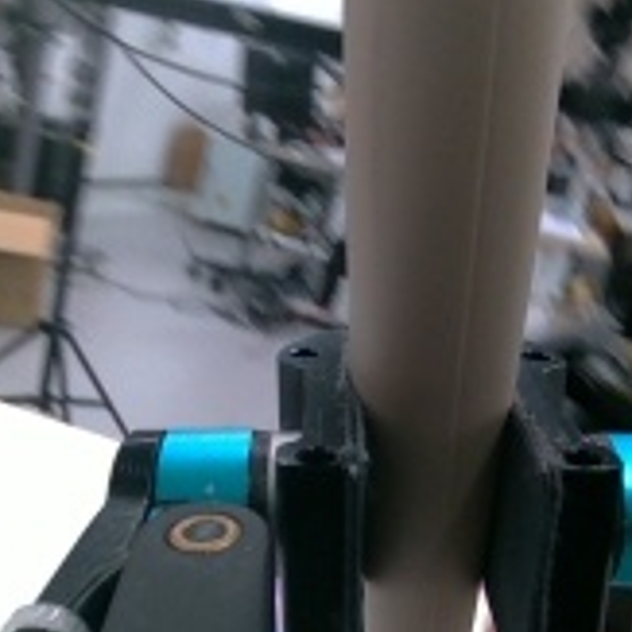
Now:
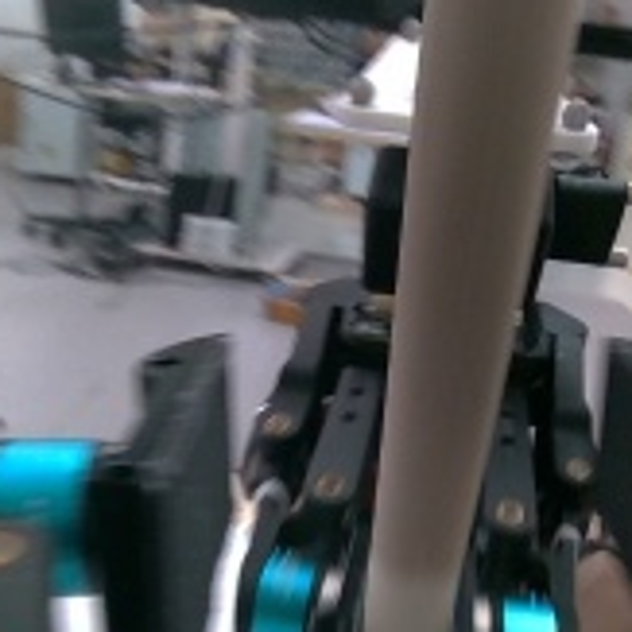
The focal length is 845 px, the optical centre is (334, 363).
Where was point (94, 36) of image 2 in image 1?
[287, 96]
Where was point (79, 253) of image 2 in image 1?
[234, 300]
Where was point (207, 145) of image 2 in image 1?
hidden
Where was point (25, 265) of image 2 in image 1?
[183, 303]
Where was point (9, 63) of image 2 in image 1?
[209, 113]
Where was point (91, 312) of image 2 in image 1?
[236, 356]
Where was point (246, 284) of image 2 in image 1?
hidden
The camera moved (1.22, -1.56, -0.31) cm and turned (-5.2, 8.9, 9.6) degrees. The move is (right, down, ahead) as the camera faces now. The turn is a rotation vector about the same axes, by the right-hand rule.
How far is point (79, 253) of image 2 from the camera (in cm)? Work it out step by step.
In image 1: (234, 300)
Lens distortion: small
Corrected for the turn = (234, 300) rotated by (5.2, -8.9, -9.6) degrees = (80, 249)
Disparity in y = 249 − 253 = -4 px, too small to triangulate
Depth by eye ≈ 354.3 cm
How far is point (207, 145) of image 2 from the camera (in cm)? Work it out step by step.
In image 1: hidden, so can't triangulate
Depth by eye ≈ 367.9 cm
